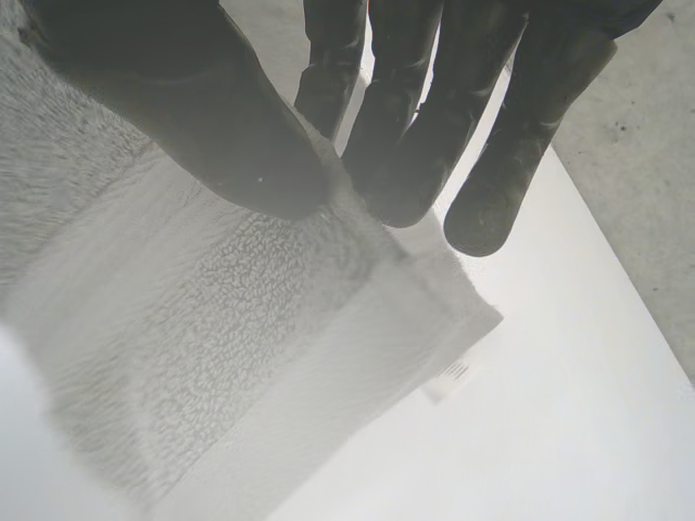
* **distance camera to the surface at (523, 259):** 41.9 cm
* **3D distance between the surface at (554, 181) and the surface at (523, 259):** 16.1 cm
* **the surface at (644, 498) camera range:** 34.8 cm
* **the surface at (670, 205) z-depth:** 48.2 cm
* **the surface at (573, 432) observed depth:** 33.6 cm
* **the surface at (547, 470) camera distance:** 30.1 cm
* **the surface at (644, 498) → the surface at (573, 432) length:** 8.9 cm
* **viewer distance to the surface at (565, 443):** 32.5 cm
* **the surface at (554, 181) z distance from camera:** 52.1 cm
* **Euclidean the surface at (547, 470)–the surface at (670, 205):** 35.9 cm
